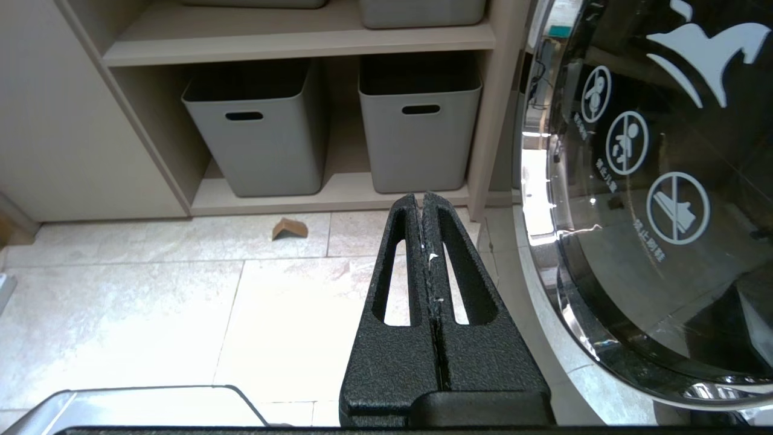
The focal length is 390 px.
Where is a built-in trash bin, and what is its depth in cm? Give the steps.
Pixel: (409, 154)
Opposite edges: (364, 124), (475, 119)
Apparent size = √((475 - 364)² + (124 - 119)²) = 111 px
Physical size ≈ 23.8 cm
Distance from the camera = focal length · physical size / apparent size = 390 · 23.8 / 111 = 83.6 cm
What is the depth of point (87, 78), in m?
0.719
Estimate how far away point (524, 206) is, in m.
0.525
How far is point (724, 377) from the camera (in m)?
0.267
